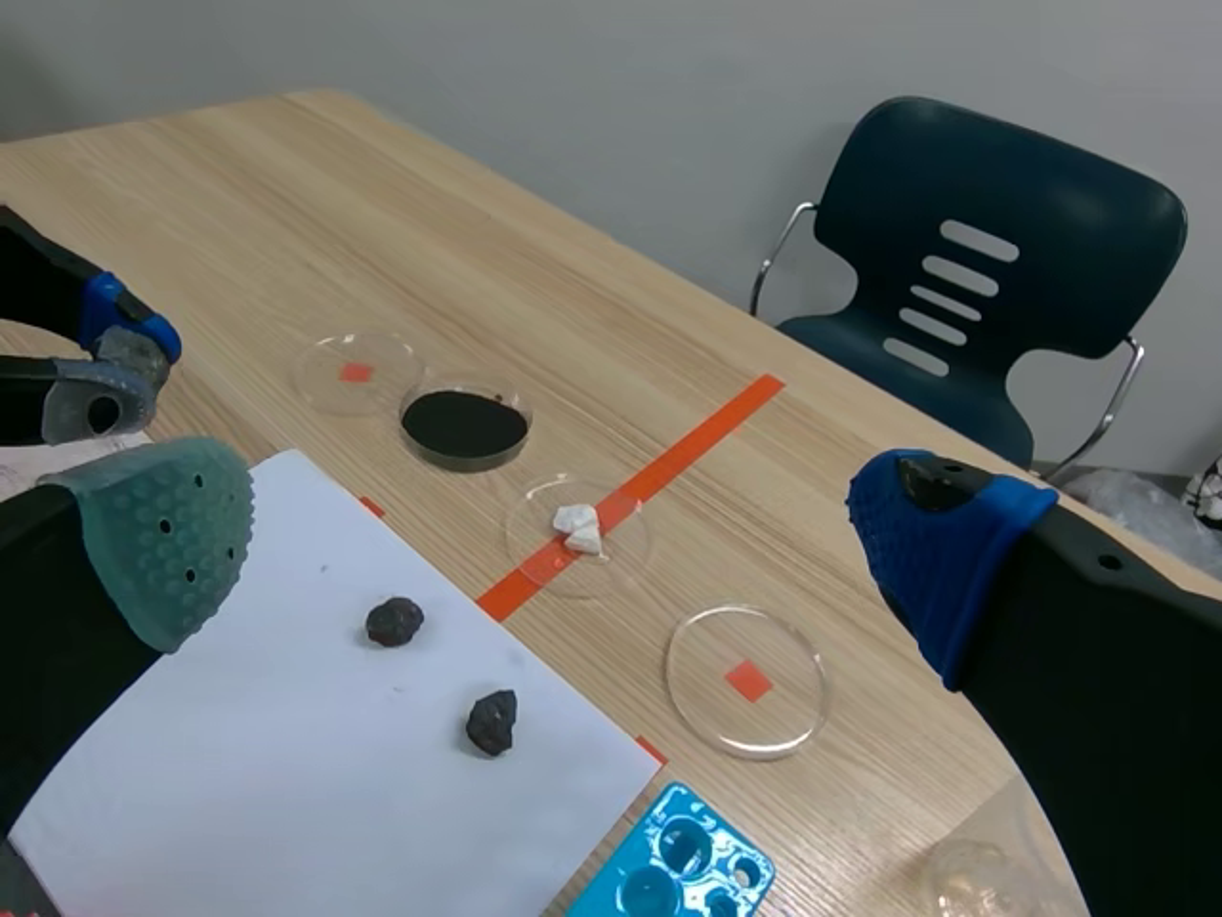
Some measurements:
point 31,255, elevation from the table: 21.8 cm
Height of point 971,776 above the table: 0.0 cm
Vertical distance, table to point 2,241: 22.0 cm
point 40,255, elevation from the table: 21.9 cm
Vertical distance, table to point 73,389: 20.6 cm
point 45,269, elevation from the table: 21.5 cm
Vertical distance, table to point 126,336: 20.2 cm
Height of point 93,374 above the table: 20.7 cm
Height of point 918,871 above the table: 0.0 cm
